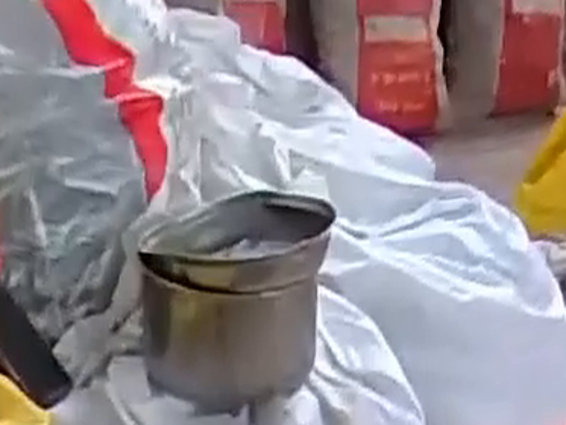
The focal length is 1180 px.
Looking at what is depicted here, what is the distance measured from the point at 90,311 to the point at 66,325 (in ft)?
0.12

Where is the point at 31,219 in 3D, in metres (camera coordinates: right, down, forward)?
(-0.200, 0.005, 0.949)

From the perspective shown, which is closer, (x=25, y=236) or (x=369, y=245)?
(x=25, y=236)

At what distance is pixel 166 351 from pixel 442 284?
1.146 ft

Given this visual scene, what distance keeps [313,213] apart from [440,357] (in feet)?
0.93

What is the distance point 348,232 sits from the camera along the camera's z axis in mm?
1176

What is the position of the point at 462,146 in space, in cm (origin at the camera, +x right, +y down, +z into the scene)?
(40.7, -15.0, 267.9)

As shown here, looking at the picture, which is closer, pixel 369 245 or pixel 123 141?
pixel 123 141

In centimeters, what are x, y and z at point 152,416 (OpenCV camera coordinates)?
(-9.7, 15.1, 88.2)

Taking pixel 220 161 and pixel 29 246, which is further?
pixel 220 161

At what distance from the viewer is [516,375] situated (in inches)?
47.66

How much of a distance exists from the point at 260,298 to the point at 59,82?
241mm

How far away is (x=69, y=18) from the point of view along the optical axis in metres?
0.94

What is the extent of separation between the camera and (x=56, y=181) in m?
0.95

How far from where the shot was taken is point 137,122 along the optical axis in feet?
3.31

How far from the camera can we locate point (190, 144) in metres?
1.02

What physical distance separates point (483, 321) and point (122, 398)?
426mm

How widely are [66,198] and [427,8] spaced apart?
1.95 meters

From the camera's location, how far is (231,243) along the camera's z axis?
95.3 cm

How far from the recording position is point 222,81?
4.411ft

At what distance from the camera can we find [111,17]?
97.9 centimetres
